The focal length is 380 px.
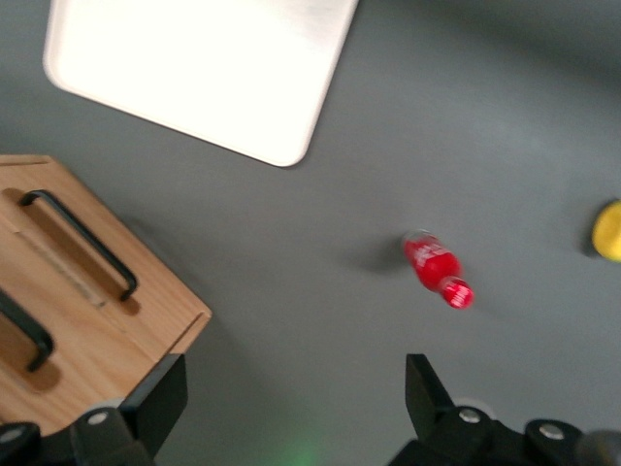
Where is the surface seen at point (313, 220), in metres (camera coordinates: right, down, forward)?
(-0.002, -0.019, 0.560)

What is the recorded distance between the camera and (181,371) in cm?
14.1

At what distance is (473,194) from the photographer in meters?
0.539

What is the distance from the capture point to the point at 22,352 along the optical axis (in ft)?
1.048

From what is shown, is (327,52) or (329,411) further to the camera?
(329,411)

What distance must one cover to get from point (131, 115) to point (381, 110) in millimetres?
359

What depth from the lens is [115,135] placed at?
1.789ft

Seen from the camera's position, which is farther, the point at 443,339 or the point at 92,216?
the point at 443,339

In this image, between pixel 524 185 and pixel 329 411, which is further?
pixel 329 411

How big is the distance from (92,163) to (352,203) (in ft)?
1.293

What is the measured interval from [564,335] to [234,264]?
530 mm

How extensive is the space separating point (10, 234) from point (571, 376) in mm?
804

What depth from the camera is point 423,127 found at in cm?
52.0

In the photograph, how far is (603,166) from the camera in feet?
1.709

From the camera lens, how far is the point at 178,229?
0.575 metres

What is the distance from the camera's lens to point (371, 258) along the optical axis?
0.569 m

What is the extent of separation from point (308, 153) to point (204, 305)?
0.291m

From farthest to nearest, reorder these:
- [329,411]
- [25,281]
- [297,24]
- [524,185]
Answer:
[329,411] > [524,185] > [297,24] > [25,281]

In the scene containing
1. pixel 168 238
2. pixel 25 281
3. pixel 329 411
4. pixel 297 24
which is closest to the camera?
pixel 25 281

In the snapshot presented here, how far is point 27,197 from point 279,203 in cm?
31.1

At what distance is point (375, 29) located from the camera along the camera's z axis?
1.619ft

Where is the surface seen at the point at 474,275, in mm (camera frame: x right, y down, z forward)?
(243, 64, 567)

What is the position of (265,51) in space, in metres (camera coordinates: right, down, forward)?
(-0.068, -0.247, 0.507)
